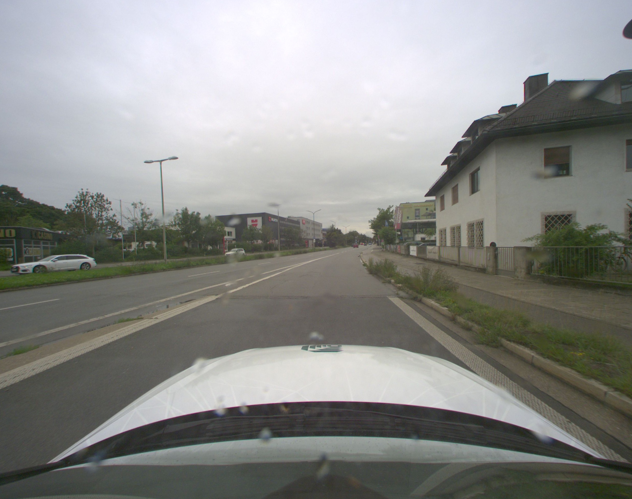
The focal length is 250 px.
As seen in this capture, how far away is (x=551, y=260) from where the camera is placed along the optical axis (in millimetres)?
8223

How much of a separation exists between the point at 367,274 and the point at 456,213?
996 cm

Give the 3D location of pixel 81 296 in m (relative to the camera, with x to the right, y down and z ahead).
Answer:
(-8.19, 1.64, 8.75)

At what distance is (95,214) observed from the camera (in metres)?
31.5

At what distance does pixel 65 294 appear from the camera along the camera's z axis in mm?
9075

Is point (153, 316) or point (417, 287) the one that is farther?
point (417, 287)

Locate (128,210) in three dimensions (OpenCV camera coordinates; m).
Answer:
(-27.05, -5.60, 36.13)

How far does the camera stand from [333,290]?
29.8 ft

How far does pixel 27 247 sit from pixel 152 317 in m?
36.7

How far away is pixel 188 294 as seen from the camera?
8761 millimetres

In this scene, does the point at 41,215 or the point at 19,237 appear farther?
the point at 41,215

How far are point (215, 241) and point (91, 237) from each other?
2381 centimetres

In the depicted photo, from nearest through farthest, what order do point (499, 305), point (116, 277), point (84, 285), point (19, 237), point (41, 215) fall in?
point (499, 305) < point (84, 285) < point (116, 277) < point (19, 237) < point (41, 215)

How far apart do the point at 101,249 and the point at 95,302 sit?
106 ft

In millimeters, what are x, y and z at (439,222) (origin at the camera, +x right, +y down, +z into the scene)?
(12336, -2611, 24568)

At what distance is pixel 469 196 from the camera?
16.0m

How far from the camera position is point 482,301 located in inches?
223

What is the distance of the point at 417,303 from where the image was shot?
21.9ft

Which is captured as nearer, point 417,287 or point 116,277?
point 417,287

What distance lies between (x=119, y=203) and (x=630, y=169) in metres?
45.4

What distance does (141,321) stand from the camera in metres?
5.23

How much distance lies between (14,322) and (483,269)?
51.6ft

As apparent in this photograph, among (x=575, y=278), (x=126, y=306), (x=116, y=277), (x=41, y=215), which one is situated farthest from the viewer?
(x=41, y=215)
